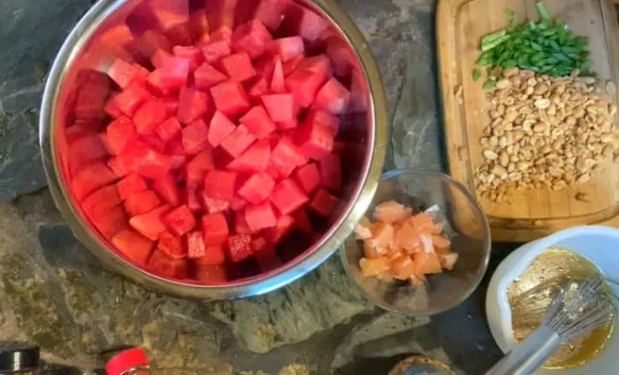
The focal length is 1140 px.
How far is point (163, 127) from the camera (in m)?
0.893
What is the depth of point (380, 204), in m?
0.989
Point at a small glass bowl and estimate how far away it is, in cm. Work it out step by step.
Location: (455, 227)
Edges: (409, 313), (448, 176)
Size in the image = √((448 - 409)² + (313 - 176)²) = 142 px
Real size ≈ 12.3 cm
Distance = focal length · real size / size in the image = 1140 · 12.3 / 142 = 98.7 cm
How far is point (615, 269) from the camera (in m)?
0.986
